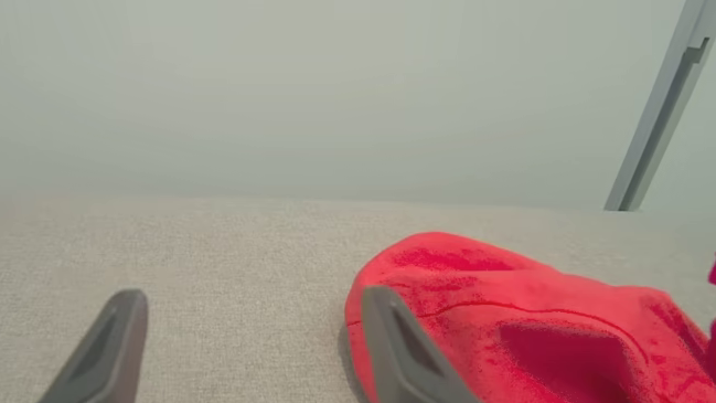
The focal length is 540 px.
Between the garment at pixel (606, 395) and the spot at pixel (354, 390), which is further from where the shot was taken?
The spot at pixel (354, 390), it's more distant.
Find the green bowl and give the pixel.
I can't spot any green bowl.
